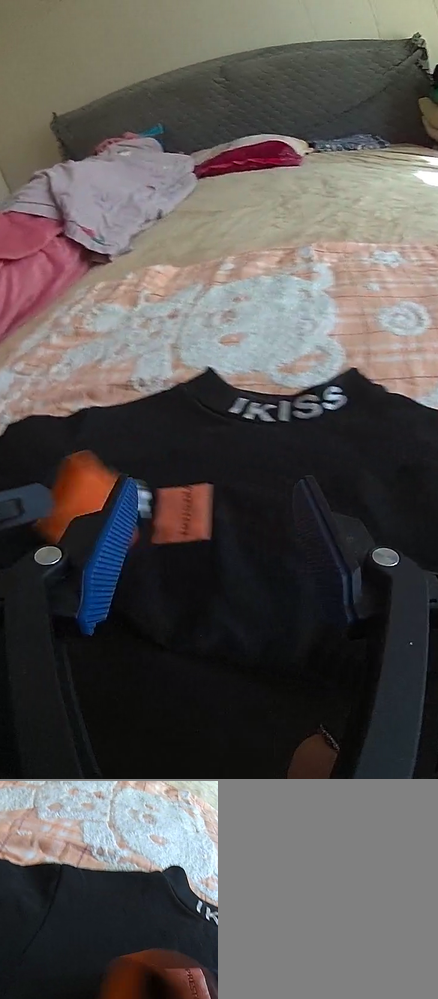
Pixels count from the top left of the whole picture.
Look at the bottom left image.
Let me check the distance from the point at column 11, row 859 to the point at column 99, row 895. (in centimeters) roughly 9.2cm
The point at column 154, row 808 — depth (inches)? The camera is 15.9in from the point at column 154, row 808.
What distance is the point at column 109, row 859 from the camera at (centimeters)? The camera is 27.2cm from the point at column 109, row 859.
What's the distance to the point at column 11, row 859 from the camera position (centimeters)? It's 22.4cm away.
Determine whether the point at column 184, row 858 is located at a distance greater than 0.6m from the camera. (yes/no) no
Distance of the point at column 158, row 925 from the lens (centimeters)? 22.2cm.
